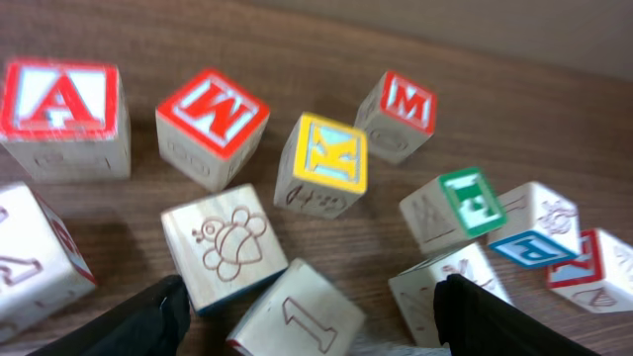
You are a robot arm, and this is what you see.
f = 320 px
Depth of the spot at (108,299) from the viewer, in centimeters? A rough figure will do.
That's 11 cm.
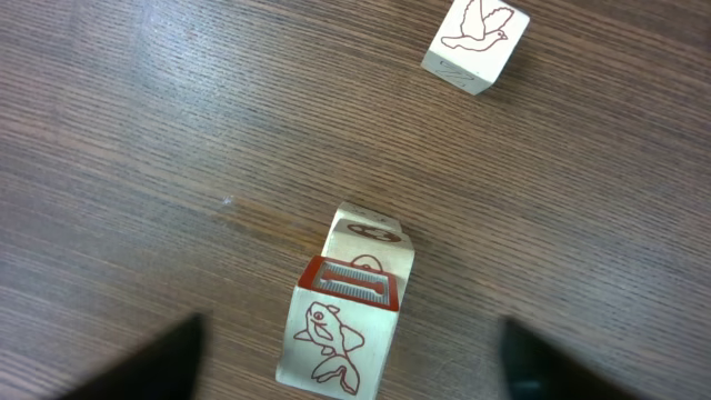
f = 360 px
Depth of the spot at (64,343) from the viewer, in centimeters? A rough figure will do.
That's 21 cm.
